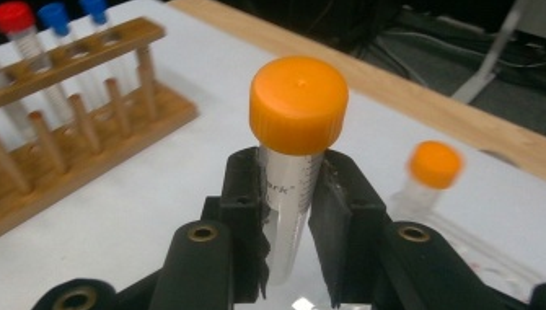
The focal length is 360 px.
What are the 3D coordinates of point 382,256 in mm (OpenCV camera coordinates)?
(22, 21, 73)

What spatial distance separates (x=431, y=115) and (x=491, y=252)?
0.190m

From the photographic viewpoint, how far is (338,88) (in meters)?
0.061

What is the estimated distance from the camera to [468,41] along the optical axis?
5.905 feet

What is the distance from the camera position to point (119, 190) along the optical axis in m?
0.287

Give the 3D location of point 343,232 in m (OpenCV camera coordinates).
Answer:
(0.015, 0.016, 0.075)

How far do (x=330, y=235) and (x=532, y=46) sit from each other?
215.2 cm

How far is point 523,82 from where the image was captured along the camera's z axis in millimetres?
1588

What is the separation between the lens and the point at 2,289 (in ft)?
0.727

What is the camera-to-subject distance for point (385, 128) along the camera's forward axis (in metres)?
0.360

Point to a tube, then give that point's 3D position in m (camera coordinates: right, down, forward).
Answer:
[290,178], at (0.004, 0.005, 0.076)

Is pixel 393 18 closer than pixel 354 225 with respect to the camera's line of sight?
No

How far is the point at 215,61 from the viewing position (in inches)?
17.25

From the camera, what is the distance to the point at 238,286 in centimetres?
8.0

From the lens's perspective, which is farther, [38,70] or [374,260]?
[38,70]

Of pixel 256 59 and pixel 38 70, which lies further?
pixel 256 59

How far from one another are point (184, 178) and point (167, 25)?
300 millimetres

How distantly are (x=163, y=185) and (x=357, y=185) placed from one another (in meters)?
0.239
